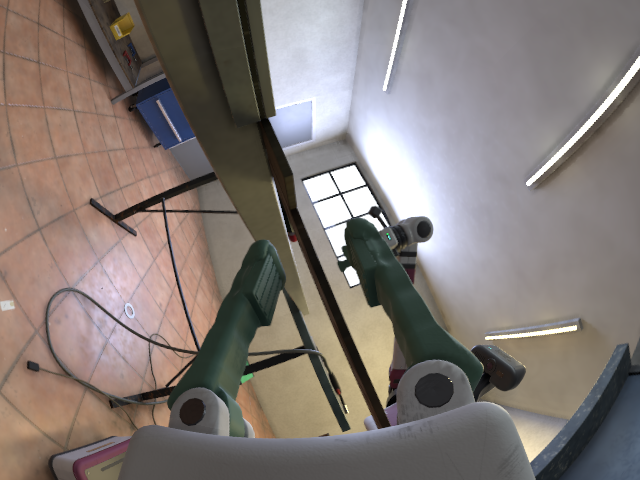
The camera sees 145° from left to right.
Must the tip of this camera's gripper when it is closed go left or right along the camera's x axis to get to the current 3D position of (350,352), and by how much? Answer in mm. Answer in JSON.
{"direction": "right", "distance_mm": 19}

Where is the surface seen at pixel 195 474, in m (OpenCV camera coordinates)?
(-0.024, 0.044, 0.029)

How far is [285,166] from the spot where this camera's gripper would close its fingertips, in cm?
4.9

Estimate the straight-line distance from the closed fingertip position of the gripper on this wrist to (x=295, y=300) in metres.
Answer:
0.65

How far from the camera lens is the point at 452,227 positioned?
7.511 feet

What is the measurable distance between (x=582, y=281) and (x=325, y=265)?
2797 mm

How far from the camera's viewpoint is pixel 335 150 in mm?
3961

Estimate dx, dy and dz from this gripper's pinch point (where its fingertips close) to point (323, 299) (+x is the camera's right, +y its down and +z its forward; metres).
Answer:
(0.006, 0.027, 0.009)

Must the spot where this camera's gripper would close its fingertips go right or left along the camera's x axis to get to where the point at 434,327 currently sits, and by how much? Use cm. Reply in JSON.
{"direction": "right", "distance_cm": 3.7}

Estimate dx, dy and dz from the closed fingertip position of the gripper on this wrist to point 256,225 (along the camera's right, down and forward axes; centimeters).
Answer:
(-5.9, -2.2, 10.6)

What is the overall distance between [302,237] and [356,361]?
7.3 cm

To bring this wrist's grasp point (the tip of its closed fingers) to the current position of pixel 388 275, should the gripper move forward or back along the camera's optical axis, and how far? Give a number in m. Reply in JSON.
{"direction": "back", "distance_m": 0.045}

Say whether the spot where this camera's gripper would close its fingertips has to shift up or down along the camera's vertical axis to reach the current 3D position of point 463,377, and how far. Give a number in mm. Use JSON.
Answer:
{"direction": "down", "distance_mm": 25}

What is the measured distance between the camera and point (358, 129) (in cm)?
346.2

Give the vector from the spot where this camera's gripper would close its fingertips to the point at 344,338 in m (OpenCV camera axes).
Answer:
(0.016, 0.042, -0.014)

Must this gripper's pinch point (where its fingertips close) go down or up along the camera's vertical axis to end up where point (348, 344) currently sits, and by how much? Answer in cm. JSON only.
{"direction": "down", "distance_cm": 4.5}

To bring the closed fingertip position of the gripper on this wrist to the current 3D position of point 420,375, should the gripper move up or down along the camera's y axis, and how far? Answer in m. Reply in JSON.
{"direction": "down", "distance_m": 0.025}

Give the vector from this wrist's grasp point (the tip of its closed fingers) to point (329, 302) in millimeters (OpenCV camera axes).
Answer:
(8, 25, -8)

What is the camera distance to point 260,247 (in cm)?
12.4
